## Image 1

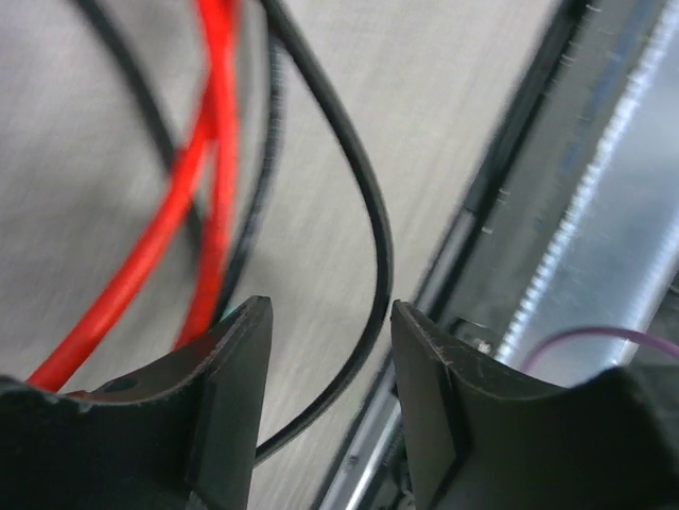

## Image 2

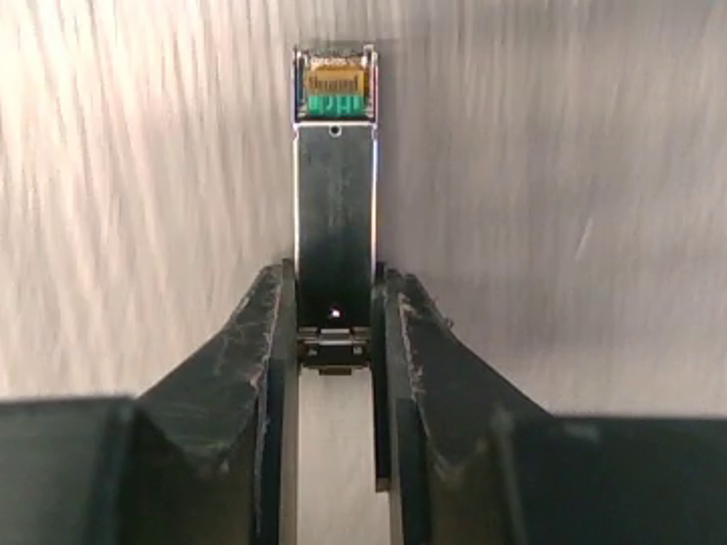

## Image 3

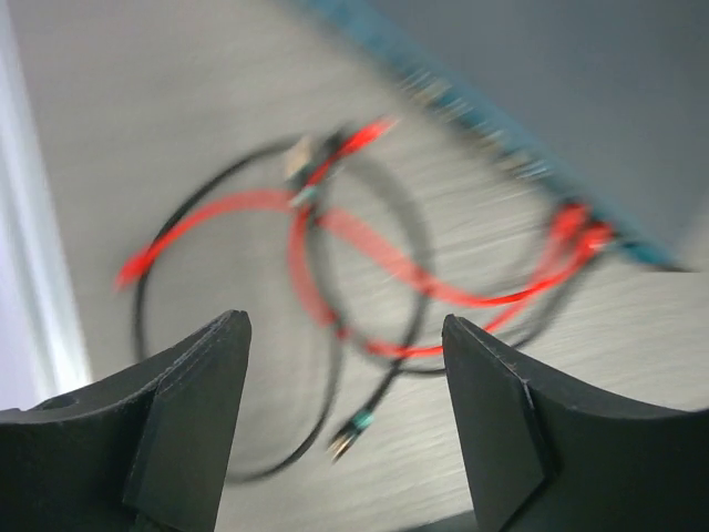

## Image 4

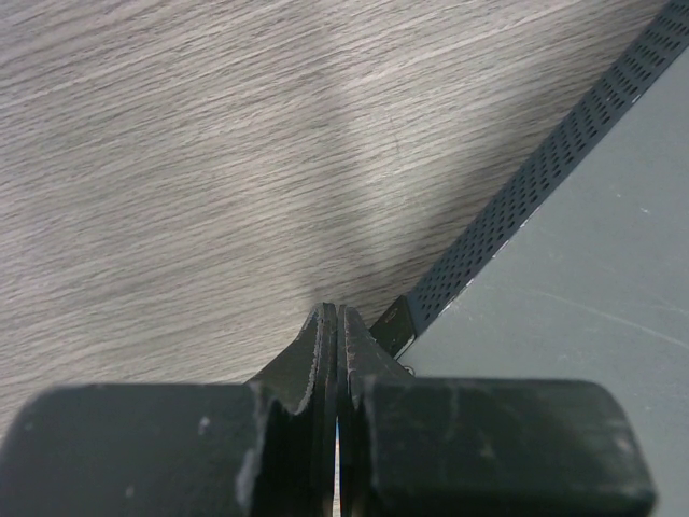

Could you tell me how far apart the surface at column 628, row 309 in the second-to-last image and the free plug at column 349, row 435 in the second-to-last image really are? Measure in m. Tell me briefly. Roughly 0.275m in a straight line.
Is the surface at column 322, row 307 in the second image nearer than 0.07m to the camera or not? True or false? False
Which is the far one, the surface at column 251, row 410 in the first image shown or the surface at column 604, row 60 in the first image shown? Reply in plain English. Probably the surface at column 604, row 60 in the first image shown.
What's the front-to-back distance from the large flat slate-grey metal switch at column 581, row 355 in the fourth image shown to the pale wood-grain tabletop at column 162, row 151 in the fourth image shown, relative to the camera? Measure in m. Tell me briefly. Something like 0.032m.
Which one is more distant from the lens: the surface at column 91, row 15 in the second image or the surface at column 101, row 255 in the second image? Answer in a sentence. The more distant is the surface at column 101, row 255 in the second image.
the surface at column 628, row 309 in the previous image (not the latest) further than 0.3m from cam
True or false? True
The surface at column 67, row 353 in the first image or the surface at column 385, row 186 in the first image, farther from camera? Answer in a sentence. It would be the surface at column 385, row 186 in the first image.
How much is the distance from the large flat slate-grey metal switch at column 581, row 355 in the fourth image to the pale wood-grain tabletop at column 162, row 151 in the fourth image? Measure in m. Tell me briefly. Looks like 0.171m.
